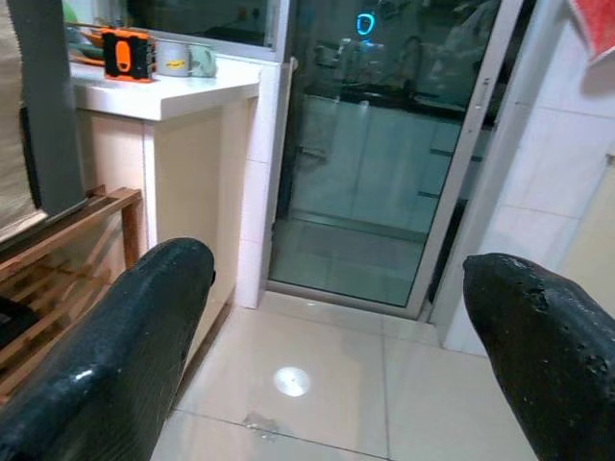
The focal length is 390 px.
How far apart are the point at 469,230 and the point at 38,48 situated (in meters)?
1.16

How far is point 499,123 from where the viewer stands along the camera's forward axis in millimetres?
1132

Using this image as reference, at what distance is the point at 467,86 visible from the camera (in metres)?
1.13

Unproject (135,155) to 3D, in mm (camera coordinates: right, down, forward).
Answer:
(-284, -118, 652)

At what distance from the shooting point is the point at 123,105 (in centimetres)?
61.4

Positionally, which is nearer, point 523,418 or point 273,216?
point 523,418

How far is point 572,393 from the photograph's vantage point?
0.06 m

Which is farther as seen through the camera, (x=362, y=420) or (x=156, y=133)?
(x=362, y=420)

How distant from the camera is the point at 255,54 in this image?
1.05 metres

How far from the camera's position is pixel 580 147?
40.54 inches

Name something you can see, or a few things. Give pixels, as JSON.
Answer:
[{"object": "glass door", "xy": [385, 144]}]

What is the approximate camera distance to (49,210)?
492 millimetres

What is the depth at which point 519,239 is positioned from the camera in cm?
114.0

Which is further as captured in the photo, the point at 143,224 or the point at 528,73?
the point at 528,73

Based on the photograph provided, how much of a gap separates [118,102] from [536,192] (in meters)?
1.06

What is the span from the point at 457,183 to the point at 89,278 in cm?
103.3

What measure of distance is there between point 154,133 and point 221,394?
71.0 cm

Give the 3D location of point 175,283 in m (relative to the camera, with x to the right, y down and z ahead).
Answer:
(-0.026, 0.012, 0.077)
